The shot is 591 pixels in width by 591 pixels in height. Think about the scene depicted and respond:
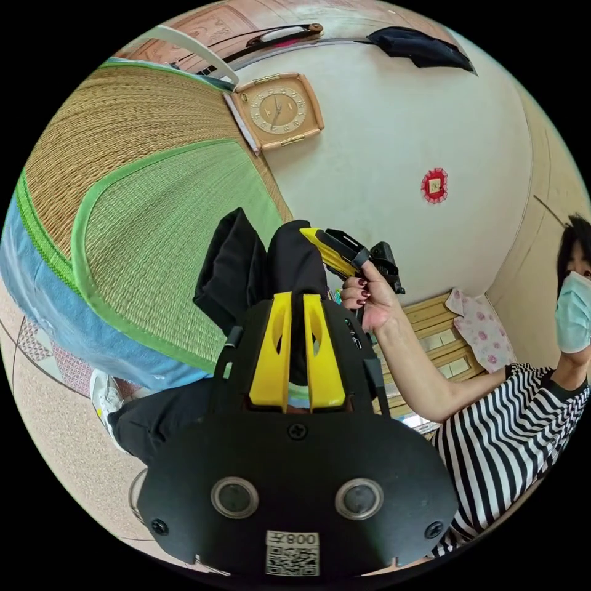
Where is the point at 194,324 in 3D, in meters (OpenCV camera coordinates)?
(-0.117, 0.026, 0.171)

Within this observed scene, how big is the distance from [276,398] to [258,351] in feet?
0.08

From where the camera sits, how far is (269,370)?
73 millimetres

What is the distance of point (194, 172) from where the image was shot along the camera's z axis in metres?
0.21

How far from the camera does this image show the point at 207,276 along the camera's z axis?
192 mm

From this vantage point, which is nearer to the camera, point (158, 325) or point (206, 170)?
point (158, 325)

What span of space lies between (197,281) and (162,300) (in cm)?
5.8

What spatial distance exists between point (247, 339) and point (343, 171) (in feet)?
3.32

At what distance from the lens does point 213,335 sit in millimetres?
194

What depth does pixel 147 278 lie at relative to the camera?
4.77 inches

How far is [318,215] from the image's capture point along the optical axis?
0.99 metres

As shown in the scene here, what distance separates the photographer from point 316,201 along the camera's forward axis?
0.91 metres

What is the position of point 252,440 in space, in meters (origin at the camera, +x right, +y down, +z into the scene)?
(-0.015, 0.044, 0.043)

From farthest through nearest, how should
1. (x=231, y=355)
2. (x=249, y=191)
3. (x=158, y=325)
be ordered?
(x=249, y=191)
(x=158, y=325)
(x=231, y=355)

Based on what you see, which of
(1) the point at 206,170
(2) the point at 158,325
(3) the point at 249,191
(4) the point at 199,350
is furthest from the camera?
(3) the point at 249,191

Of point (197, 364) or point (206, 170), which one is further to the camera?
point (206, 170)

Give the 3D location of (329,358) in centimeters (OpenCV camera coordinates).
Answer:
(1.4, 2.7, 7.8)

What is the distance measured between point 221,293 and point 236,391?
5.85 inches

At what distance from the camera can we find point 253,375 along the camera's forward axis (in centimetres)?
7.0

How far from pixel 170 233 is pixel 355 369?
0.727 feet

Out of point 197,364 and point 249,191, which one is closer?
point 197,364

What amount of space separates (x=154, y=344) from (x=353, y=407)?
0.515 feet

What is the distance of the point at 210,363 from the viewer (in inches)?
7.01
